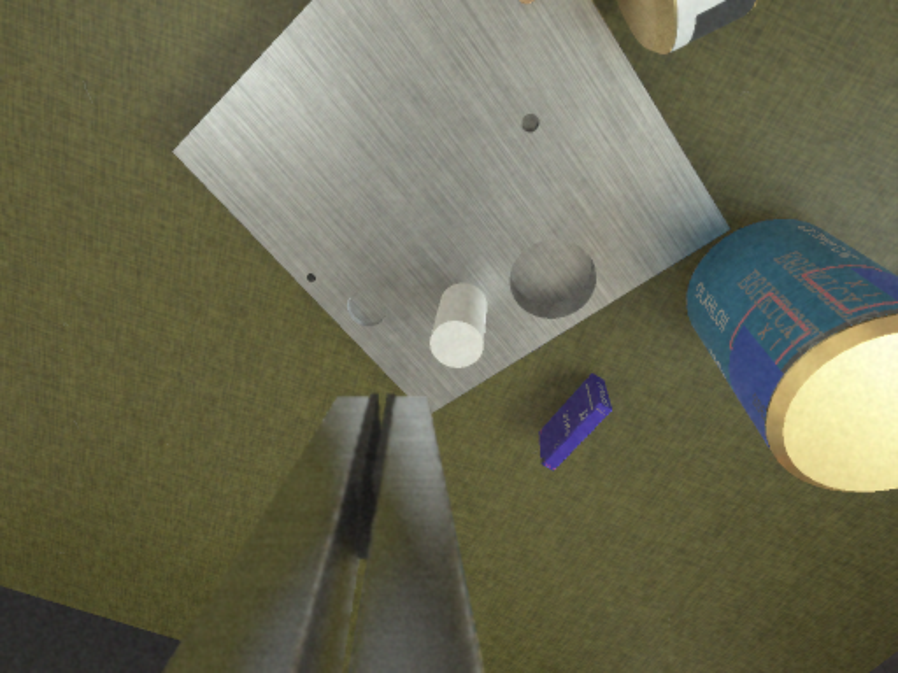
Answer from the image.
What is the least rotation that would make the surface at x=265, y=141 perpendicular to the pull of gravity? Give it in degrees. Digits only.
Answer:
0
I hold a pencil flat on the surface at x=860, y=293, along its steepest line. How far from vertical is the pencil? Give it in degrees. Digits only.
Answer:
0
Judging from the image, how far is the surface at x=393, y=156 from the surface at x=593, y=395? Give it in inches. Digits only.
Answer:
6
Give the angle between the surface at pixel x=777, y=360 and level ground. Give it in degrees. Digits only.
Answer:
90
